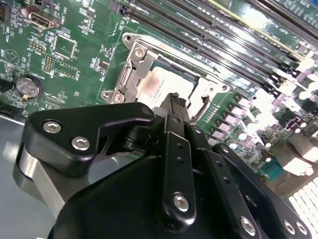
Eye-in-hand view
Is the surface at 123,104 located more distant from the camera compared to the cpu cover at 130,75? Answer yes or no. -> no
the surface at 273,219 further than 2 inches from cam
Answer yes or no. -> yes
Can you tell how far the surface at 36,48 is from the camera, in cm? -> 16.3 centimeters
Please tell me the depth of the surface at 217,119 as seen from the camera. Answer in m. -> 0.196 meters
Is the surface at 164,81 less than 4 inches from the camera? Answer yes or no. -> no
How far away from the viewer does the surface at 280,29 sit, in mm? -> 151 millimeters
